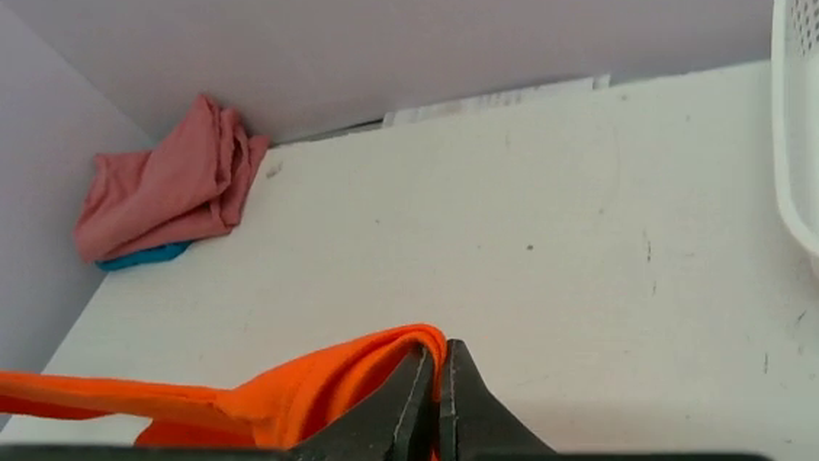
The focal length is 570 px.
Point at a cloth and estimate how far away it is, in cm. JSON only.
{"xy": [176, 192], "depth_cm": 78.6}
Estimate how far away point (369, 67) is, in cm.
74.8
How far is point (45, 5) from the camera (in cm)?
78.4
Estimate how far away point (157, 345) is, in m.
0.717
